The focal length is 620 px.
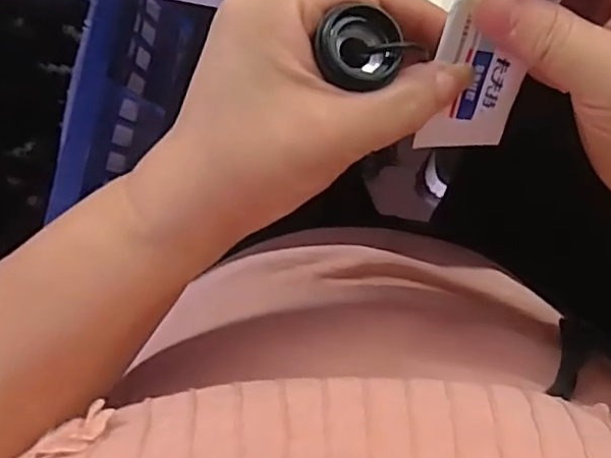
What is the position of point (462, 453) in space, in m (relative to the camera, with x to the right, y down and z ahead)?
(0.053, 0.072, 0.211)

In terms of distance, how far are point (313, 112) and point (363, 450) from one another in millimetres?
112

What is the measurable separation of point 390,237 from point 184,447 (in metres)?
0.186

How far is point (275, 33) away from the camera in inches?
7.59

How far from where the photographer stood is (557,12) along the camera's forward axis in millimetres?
180

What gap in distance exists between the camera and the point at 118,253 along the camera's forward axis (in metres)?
0.219

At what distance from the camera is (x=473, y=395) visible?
22.4 centimetres

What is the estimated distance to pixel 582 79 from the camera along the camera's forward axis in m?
0.180

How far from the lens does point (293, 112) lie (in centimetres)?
18.8

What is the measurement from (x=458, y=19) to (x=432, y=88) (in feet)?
0.082

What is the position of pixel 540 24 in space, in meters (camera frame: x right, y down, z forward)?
(0.075, -0.065, 0.181)

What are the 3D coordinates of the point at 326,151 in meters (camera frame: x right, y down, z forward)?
(0.007, -0.024, 0.189)

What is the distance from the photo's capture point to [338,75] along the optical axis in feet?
0.634

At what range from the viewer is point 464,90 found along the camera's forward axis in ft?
0.701

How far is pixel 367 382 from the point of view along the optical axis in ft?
0.764
